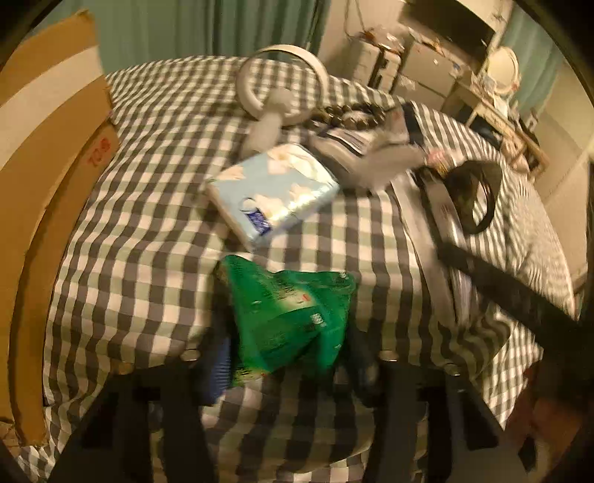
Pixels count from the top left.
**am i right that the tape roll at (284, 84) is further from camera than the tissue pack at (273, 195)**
Yes

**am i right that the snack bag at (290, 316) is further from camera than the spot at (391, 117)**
No

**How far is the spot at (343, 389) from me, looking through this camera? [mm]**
100 mm.

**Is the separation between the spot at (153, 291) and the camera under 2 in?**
No

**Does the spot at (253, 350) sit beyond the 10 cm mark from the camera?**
No

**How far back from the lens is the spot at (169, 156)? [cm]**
15.6 cm, roughly.

